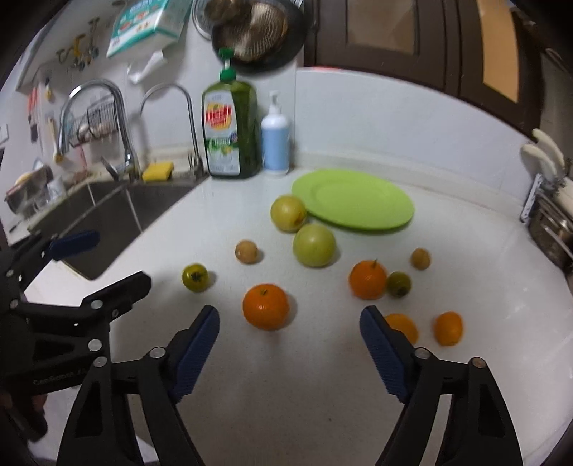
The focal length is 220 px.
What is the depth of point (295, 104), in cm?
43.3
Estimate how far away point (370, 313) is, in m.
0.098
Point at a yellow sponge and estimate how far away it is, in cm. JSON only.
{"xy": [158, 172], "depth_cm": 52.2}
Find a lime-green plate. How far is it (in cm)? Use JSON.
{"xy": [345, 198], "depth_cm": 38.4}
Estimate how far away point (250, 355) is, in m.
0.171
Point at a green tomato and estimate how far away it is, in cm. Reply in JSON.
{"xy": [315, 243], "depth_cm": 23.4}
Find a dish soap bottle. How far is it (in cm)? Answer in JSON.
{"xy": [229, 102], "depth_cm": 34.5}
